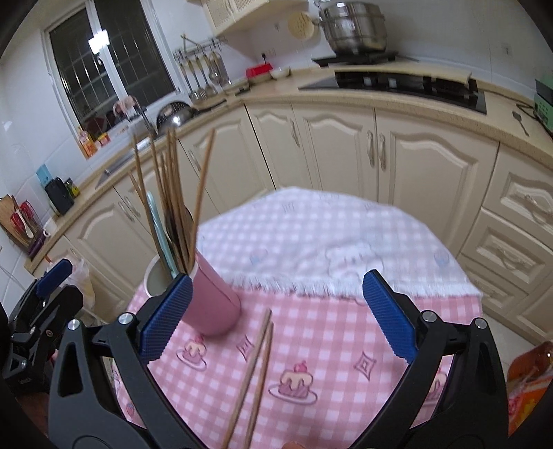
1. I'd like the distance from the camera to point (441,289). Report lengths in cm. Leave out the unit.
19.4
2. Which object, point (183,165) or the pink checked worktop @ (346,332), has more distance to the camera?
point (183,165)
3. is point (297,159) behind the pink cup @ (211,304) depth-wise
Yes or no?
yes
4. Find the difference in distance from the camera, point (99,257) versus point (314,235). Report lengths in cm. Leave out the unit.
55.3
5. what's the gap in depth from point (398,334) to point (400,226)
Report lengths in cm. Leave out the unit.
21.9
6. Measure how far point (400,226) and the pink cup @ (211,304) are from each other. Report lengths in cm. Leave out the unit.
28.3
